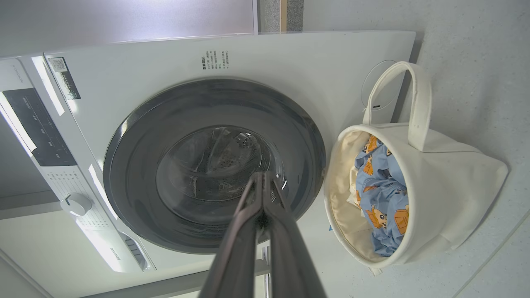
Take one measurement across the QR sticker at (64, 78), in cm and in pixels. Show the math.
Actual size ≈ 7.3 cm
Edges: (54, 57), (74, 99)
Apparent size = √((74 - 54)² + (99 - 57)²) = 47 px
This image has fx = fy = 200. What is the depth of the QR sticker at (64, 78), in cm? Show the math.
Distance = focal length × actual size / apparent size = 200 × 7.3 / 47 = 31.1 cm
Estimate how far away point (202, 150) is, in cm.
47.3
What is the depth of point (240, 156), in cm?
50.5
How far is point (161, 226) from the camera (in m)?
0.486
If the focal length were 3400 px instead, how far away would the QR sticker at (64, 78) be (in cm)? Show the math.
Distance = focal length × actual size / apparent size = 3400 × 7.3 / 47 = 528.1 cm
